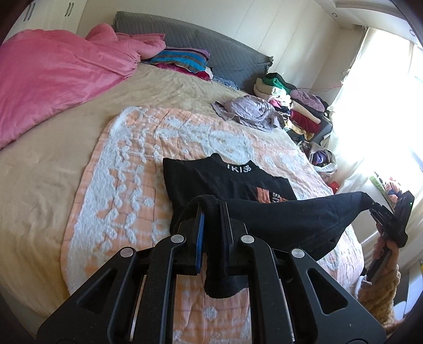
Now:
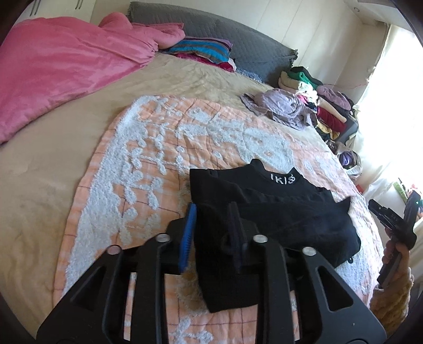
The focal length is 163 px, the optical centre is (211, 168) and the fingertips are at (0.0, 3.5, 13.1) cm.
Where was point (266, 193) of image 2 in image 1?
[222, 177]
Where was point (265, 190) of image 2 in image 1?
[221, 175]
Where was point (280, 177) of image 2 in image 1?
[236, 166]
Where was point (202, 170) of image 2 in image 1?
[172, 160]
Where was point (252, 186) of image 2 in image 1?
[210, 171]
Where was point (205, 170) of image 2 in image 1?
[174, 160]
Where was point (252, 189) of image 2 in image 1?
[209, 173]
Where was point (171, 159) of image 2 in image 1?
[150, 153]
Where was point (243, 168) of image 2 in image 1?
[204, 159]
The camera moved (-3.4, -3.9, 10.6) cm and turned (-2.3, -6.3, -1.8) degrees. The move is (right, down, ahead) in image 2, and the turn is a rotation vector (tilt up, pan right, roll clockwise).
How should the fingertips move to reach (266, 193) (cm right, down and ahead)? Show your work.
Match in image 1: (222, 177)
Lens distortion: too large to triangulate
Depth ≈ 29.2 cm
Right of the camera ≈ 10.5 cm
Down from the camera ≈ 4.6 cm
From the fingertips = (right, down, depth) - fingertips = (10.5, 4.6, 29.2) - (0.0, 3.5, 13.1) = (10.5, 1.1, 16.1) cm
Is that point where the fingertips would close? no
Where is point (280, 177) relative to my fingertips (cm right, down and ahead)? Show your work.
Match in image 1: (236, 166)
Lens distortion: too large to triangulate
Depth ≈ 34.6 cm
Right of the camera ≈ 15.6 cm
Down from the camera ≈ 1.9 cm
From the fingertips = (right, down, depth) - fingertips = (15.6, 1.9, 34.6) - (0.0, 3.5, 13.1) = (15.6, -1.6, 21.5) cm
Is that point where the fingertips would close? no
